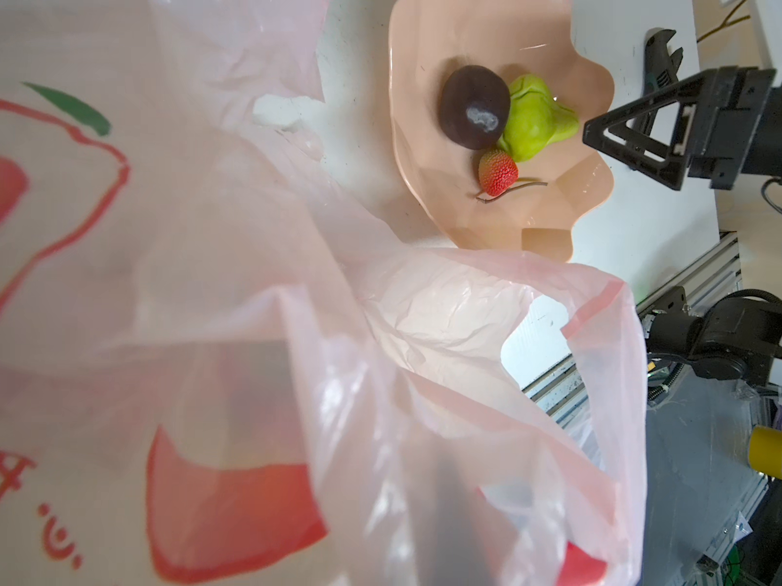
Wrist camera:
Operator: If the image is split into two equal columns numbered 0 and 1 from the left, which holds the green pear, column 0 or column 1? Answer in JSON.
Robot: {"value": "column 1"}
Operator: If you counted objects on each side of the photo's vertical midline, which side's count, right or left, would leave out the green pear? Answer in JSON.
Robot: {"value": "left"}
